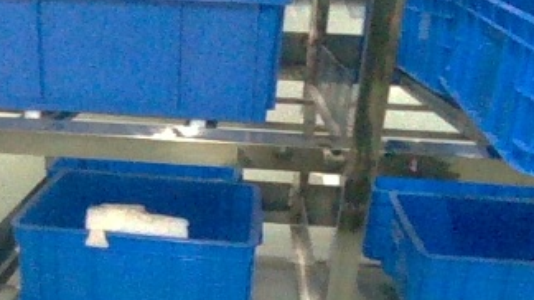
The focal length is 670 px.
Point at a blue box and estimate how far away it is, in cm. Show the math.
Pixel: (152, 279)
Edge pixels: (16, 235), (253, 257)
Size in pixels = √((253 − 16)² + (257 − 235)²) = 238 px
Real size ≈ 40.2 cm
Depth = focal length × real size ÷ size in pixels = 670 × 40.2 ÷ 238 = 113.2 cm
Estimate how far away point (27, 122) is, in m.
0.913
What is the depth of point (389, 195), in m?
1.342
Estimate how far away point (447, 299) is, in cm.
110.7
